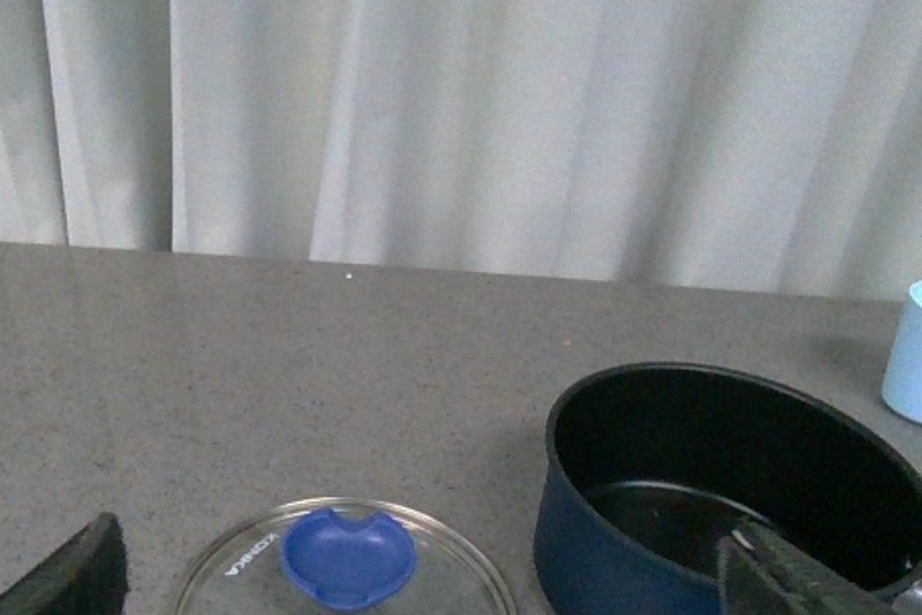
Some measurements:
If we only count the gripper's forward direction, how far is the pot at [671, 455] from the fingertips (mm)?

approx. 310 millimetres

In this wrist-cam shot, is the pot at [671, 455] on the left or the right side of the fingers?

right

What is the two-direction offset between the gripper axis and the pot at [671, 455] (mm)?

185 millimetres to the right and 207 millimetres down

